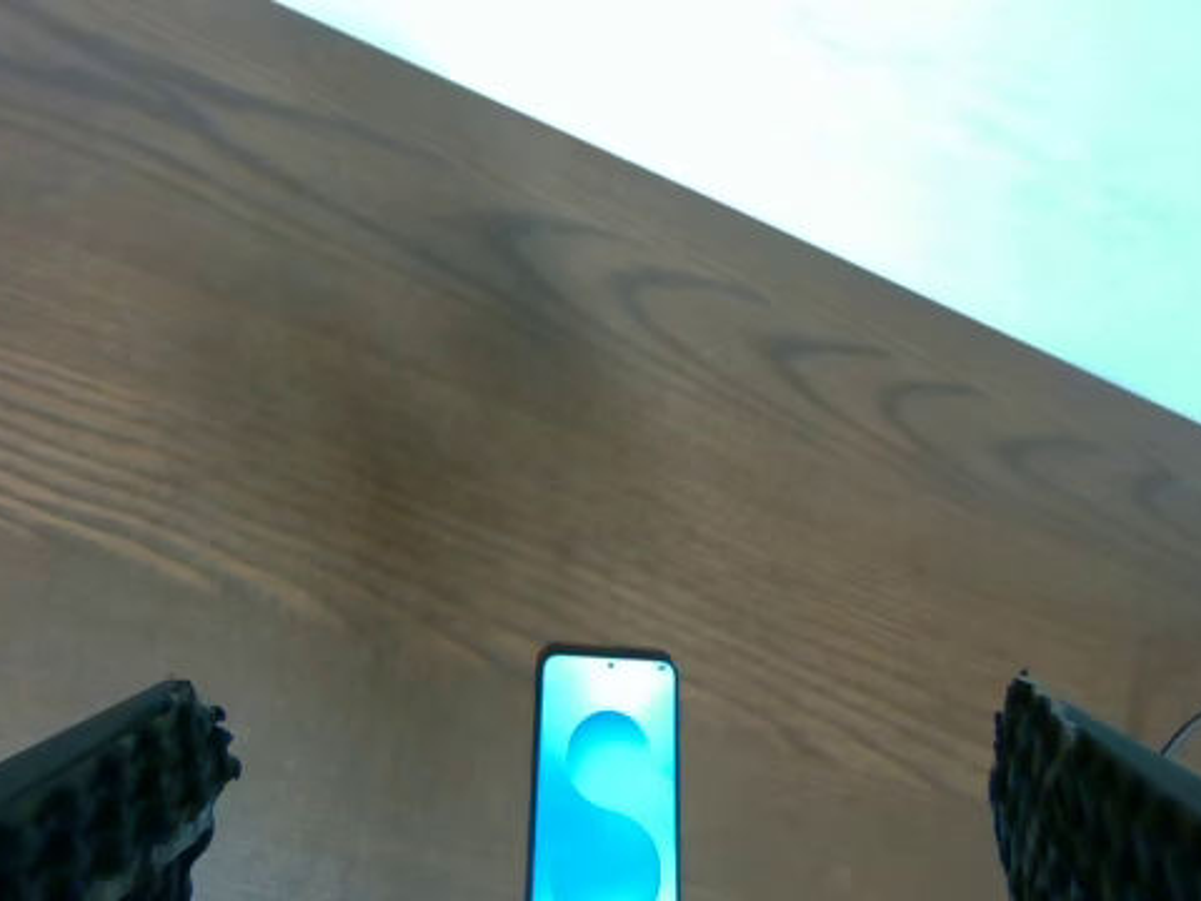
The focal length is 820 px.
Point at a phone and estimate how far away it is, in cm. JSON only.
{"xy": [601, 839], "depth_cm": 38.6}
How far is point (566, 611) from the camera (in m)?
0.43
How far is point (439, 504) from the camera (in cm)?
42.5
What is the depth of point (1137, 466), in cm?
63.9
